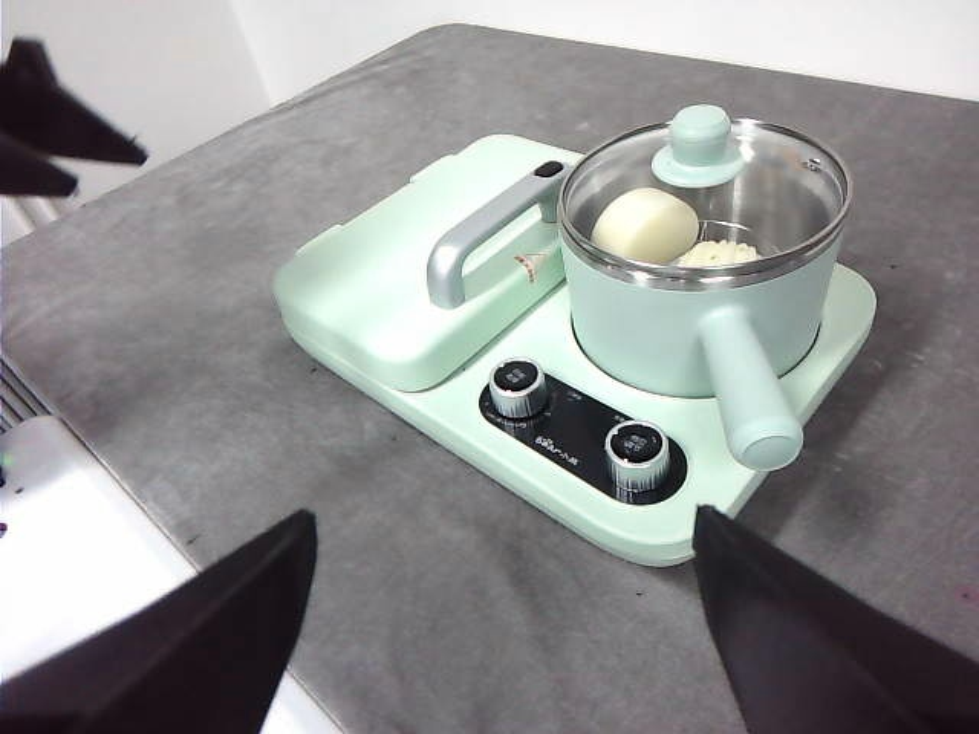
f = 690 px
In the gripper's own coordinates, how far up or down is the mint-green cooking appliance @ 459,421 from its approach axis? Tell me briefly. You'd move 109 mm down.
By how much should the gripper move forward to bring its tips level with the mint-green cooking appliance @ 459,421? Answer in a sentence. The approach depth from the fingertips to the mint-green cooking appliance @ 459,421 is about 270 mm.
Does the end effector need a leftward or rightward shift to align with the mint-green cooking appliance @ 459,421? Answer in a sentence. With respect to the fingers, the mint-green cooking appliance @ 459,421 is located on the left.
